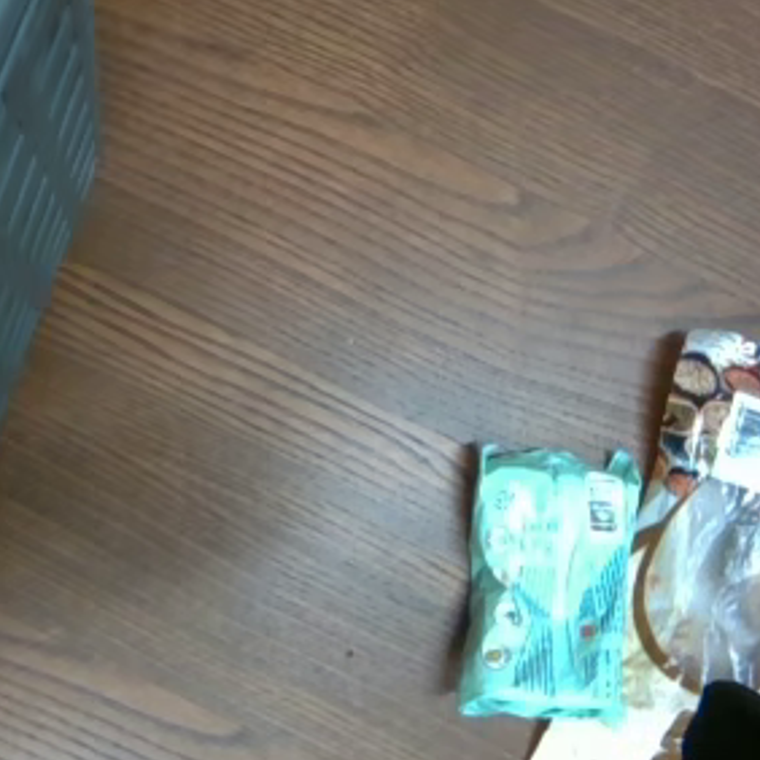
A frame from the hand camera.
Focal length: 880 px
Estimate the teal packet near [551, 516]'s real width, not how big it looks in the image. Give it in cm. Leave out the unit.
7.0
